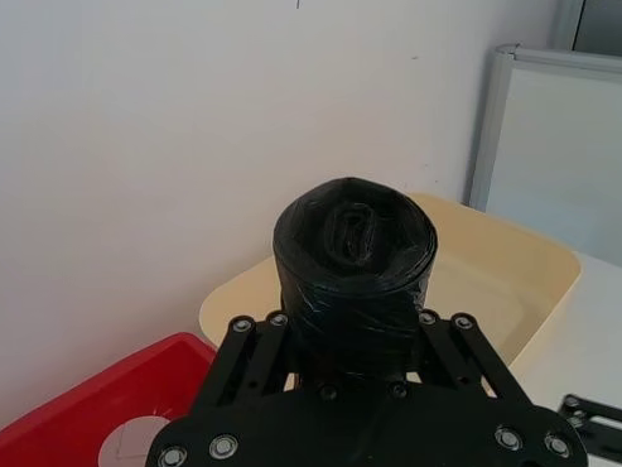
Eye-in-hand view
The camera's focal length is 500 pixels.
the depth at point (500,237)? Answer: 572 millimeters
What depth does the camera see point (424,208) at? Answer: 634 millimeters
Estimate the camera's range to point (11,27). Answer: 324 millimeters
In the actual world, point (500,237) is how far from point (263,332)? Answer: 486 millimeters
